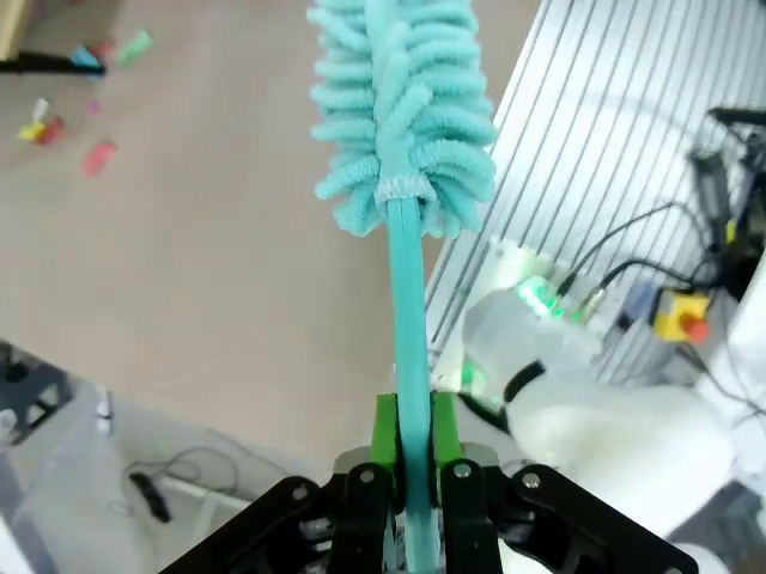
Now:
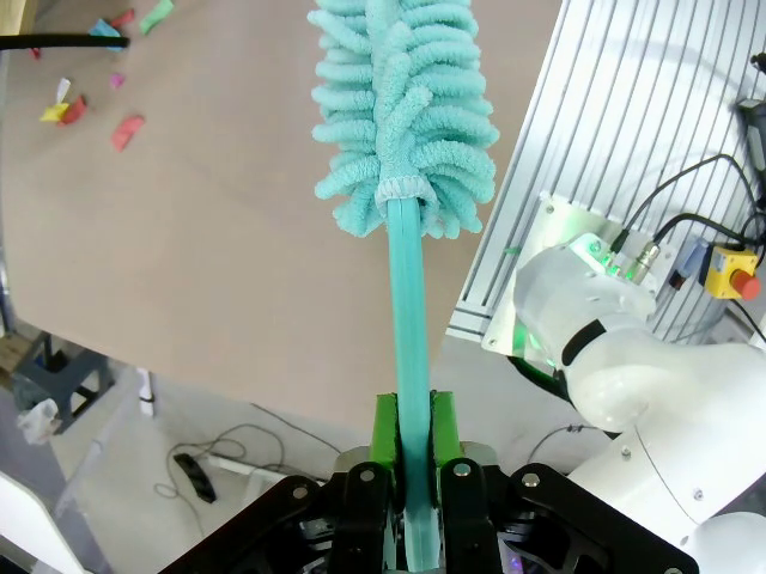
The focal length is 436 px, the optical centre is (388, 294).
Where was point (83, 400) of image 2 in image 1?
[41, 412]
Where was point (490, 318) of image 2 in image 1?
[439, 354]
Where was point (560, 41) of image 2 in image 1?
[520, 90]
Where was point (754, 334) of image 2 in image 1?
[702, 374]
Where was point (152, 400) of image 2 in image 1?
[109, 417]
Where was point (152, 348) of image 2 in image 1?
[112, 368]
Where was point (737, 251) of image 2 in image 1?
[687, 294]
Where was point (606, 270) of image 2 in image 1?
[551, 313]
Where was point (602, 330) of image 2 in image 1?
[542, 371]
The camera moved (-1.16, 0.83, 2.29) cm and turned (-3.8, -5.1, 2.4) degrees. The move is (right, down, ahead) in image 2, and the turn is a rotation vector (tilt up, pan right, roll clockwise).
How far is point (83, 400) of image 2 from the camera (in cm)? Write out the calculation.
Match in image 1: (41, 412)
Lens distortion: too large to triangulate
Depth ≈ 152.0 cm
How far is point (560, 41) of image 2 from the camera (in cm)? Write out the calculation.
Match in image 1: (520, 90)
Lens distortion: too large to triangulate
Depth ≈ 44.6 cm
